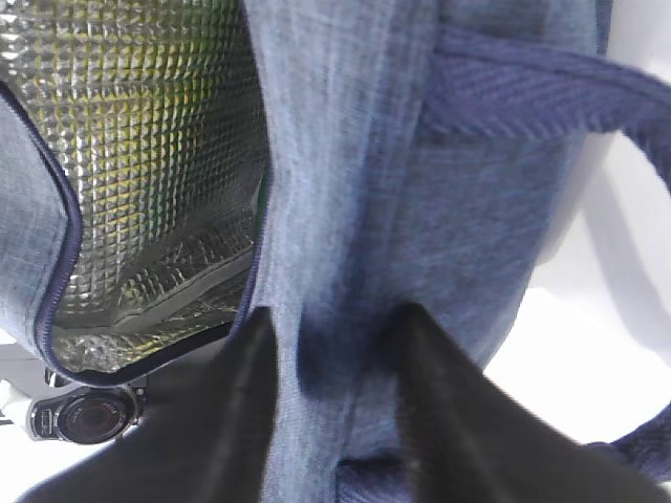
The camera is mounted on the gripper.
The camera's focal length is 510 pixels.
Guess how far point 651,294 is from the lens.
A: 8.9 centimeters B: 18.4 centimeters
B
Which one is farther, camera-wise: point 655,328 or point 578,320?
A: point 578,320 B: point 655,328
A
How much distance separates the camera from point 543,433?
A: 2.4 centimeters B: 7.3 centimeters C: 4.2 centimeters
B
What's the range from the camera to point 433,373?
A: 18.9 centimeters B: 77.6 centimeters C: 38.3 centimeters D: 9.3 centimeters
D
If you stretched a string from point 578,320 straight to point 651,294, how long would it be?
A: 1.8 centimeters B: 3.3 centimeters C: 1.0 centimeters
B
Tell me the distance from the viewpoint to point 569,395.
A: 33.5 centimeters B: 21.2 centimeters
B
